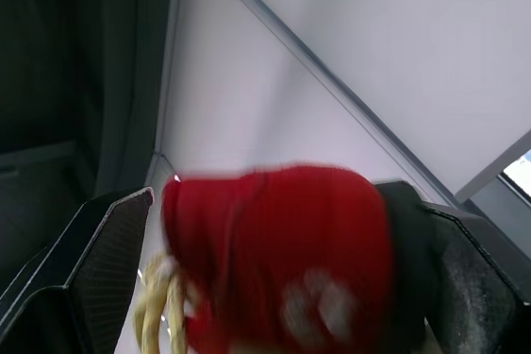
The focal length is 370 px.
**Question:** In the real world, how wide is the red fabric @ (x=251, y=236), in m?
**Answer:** 0.049 m

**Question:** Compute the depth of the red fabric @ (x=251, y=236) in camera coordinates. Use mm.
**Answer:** 83 mm

